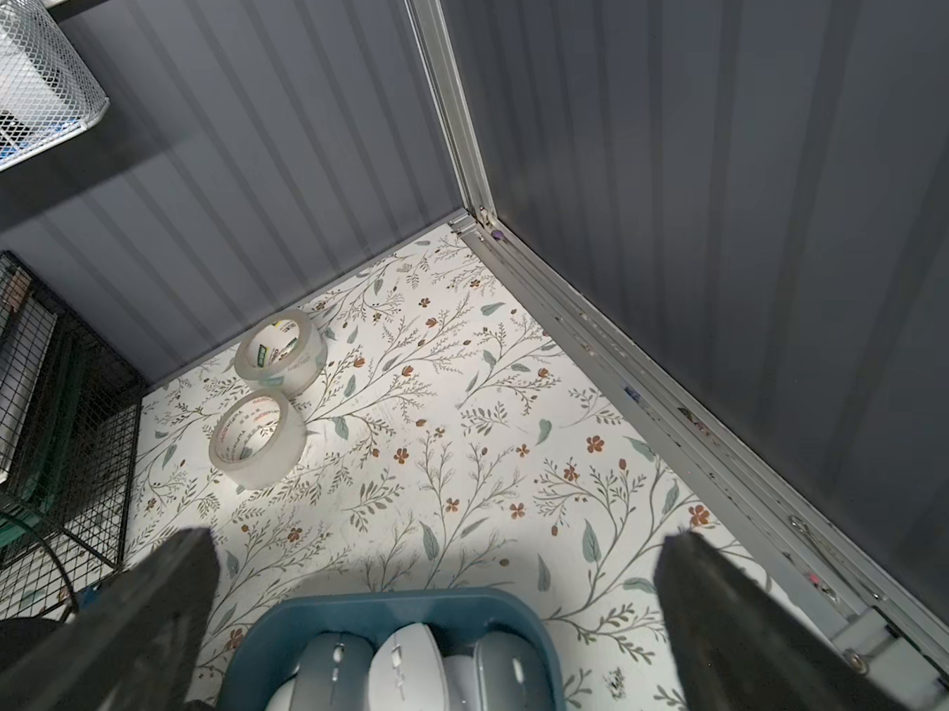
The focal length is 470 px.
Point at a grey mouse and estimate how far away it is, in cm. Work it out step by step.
Pixel: (510, 667)
Edge pixels: (477, 678), (545, 671)
Apparent size = sqrt((545 - 477)^2 + (678 - 671)^2) = 68 px
Physical size ≈ 4.6 cm
Depth = focal length * physical size / apparent size = 470 * 4.6 / 68 = 31.8 cm
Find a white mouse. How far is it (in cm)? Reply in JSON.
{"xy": [407, 682], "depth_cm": 31.9}
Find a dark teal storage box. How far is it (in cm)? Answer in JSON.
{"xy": [472, 612], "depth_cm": 34.5}
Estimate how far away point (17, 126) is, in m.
0.44
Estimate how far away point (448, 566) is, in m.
0.42
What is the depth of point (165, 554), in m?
0.09
